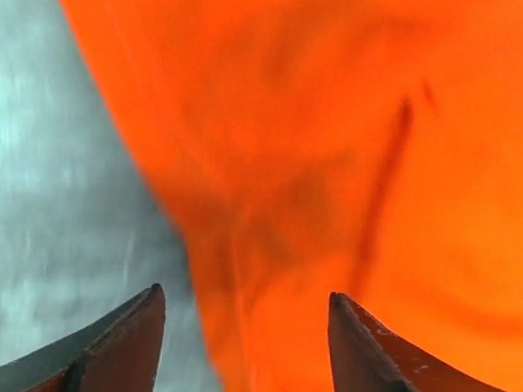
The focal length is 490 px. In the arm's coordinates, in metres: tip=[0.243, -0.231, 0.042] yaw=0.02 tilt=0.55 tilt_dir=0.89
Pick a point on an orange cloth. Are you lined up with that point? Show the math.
Orange cloth: pixel (416, 130)
Spot straight below the gripper: (216, 256)
Error right in the image ≈ 0.075 m
Error up in the image ≈ 0.042 m
Image right, in the arm's axes = (cos(yaw), sin(yaw)) = (cos(0.02), sin(0.02)) = (1.000, 0.020)
Image up, in the arm's axes = (-sin(yaw), cos(yaw)) = (-0.020, 1.000)
Move = error right × image right + error up × image up = 0.075 × (1.000, 0.020) + 0.042 × (-0.020, 1.000) = (0.074, 0.044) m
Target = tip + move = (0.243, -0.231) + (0.074, 0.044) = (0.317, -0.187) m
Distance to move = √(0.074² + 0.044²) = 0.086 m
Lined up (within 0.02 m)? 0.086 ≥ 0.02, so no
